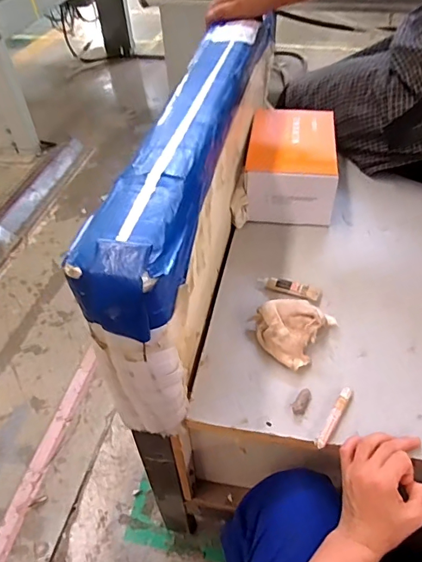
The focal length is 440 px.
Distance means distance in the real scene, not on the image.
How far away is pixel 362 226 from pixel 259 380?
1.243 ft

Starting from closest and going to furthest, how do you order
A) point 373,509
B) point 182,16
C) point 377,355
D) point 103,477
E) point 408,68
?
point 373,509, point 377,355, point 408,68, point 103,477, point 182,16

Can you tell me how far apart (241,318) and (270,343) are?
0.069 metres

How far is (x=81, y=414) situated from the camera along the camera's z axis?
3.576ft

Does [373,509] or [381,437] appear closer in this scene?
[373,509]

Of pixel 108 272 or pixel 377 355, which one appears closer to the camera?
pixel 108 272

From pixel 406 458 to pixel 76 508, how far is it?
0.772 metres

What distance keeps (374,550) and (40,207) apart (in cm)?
167.5

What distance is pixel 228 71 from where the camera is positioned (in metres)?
0.650

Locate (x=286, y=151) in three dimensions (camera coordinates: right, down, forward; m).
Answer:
(0.133, -0.224, 0.794)

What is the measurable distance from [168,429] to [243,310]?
0.213 meters

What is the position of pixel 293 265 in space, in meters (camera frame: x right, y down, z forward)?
(0.134, -0.023, 0.710)

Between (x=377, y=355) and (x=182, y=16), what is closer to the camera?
(x=377, y=355)

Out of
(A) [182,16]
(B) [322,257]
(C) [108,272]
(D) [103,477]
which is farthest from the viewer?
(A) [182,16]

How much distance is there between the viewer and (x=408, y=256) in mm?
718

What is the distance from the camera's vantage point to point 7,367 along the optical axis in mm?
1216

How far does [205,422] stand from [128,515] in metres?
0.549

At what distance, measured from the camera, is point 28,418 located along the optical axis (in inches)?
43.11

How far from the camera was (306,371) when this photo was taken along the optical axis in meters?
0.559

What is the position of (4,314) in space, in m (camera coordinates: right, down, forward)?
(-0.637, 0.106, 1.346)

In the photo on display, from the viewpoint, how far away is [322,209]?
2.492 ft

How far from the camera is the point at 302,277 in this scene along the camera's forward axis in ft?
2.261

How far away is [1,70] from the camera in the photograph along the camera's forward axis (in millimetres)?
1857
